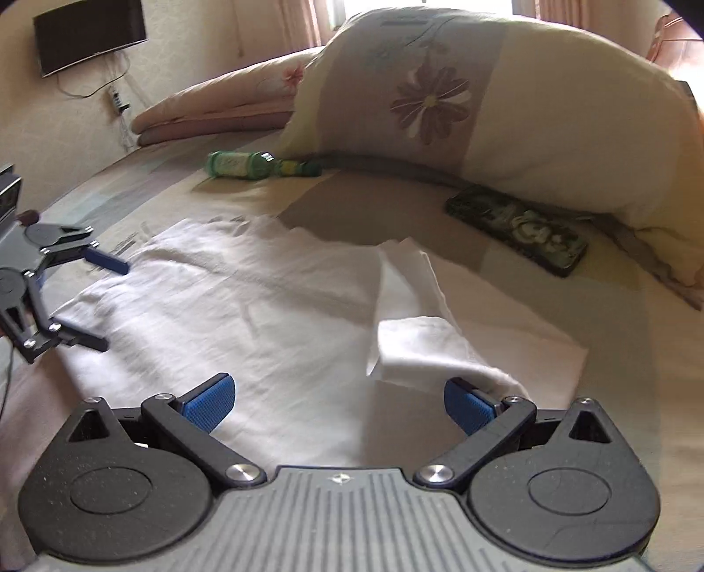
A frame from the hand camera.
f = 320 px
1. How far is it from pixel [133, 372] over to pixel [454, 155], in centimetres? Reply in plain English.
Measured in 3D, the distance from pixel [133, 372] to pixel [454, 155] is 40.4 cm.
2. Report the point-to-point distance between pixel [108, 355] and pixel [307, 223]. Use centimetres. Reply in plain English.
Pixel [108, 355] and pixel [307, 223] are 25.3 cm apart.
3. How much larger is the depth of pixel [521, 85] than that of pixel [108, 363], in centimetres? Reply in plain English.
Compared with pixel [108, 363], pixel [521, 85] is farther from the lens by 3.7 cm.
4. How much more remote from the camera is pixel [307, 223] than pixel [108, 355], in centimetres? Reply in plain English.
Pixel [307, 223] is farther from the camera than pixel [108, 355] by 12.5 cm.
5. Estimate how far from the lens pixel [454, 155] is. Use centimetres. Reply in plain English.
The estimated depth of pixel [454, 155] from the camera is 35.1 cm.
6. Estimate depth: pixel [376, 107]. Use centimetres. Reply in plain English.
In camera coordinates, pixel [376, 107] has a depth of 38.1 cm.
